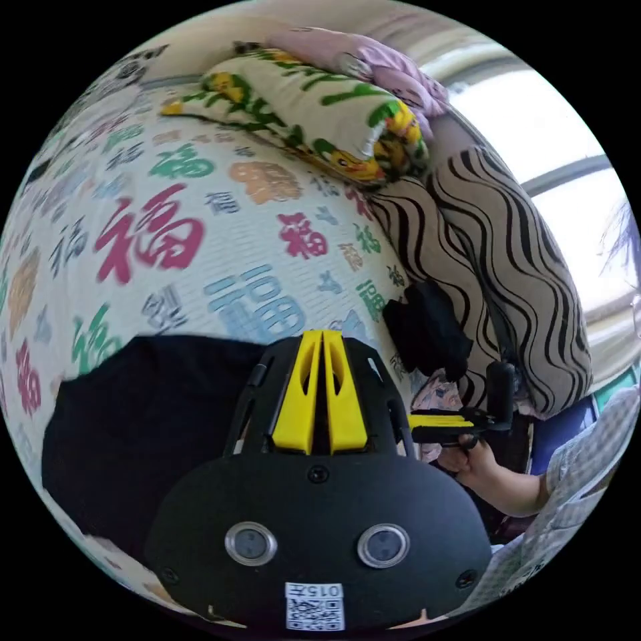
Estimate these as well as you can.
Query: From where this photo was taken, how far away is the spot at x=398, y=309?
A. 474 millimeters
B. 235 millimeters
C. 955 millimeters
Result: A
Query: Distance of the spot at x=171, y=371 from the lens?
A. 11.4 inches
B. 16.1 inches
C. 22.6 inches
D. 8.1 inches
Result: D
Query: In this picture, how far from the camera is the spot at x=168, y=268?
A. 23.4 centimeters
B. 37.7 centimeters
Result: A
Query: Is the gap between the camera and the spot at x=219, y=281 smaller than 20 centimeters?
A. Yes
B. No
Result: B
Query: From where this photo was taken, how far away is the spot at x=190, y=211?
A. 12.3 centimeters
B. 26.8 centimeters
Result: B
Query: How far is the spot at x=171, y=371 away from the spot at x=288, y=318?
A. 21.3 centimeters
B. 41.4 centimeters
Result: A
